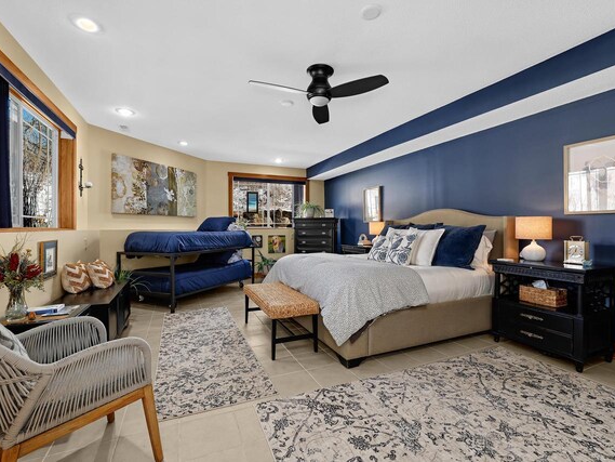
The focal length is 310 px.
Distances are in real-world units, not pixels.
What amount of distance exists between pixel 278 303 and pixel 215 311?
1.91 metres

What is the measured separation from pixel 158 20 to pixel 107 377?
232cm

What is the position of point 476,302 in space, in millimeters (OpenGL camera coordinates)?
(1732, -734, -3212)

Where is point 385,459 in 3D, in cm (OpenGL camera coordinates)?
(39, -115, -158)

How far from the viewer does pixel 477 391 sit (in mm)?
2227

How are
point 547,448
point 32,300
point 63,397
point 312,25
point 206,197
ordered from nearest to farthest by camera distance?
point 63,397, point 547,448, point 312,25, point 32,300, point 206,197

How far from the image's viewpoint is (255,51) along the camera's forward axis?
2.63m

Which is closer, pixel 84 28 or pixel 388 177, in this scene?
pixel 84 28

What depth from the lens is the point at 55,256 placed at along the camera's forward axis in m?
3.04

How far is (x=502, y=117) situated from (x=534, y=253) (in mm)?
1530

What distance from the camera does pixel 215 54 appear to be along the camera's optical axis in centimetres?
268

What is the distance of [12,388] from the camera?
3.97 feet

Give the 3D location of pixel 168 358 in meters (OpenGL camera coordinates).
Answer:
(-1.24, -1.14, -2.78)

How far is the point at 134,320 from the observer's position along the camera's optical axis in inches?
153

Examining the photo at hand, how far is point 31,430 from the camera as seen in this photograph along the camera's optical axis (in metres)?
1.25

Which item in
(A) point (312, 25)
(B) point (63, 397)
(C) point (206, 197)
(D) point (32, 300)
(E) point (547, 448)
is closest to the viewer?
(B) point (63, 397)

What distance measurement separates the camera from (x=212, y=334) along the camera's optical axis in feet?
11.1

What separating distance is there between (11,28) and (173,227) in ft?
12.8

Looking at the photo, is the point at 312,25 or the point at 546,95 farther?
the point at 546,95

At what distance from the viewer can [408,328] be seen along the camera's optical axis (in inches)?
112

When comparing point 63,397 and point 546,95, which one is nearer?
point 63,397

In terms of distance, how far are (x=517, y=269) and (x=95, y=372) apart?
334cm

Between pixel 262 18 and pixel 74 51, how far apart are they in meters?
1.71
